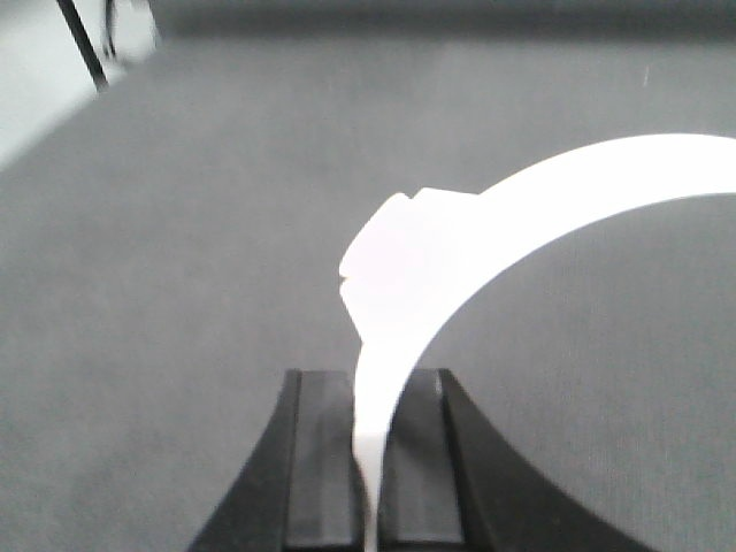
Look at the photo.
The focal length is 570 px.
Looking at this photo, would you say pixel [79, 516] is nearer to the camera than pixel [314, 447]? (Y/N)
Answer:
N
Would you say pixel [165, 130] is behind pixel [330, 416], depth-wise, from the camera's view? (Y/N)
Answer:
Y
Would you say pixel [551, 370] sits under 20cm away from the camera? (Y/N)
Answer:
N
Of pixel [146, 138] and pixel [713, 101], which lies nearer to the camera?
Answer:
pixel [713, 101]
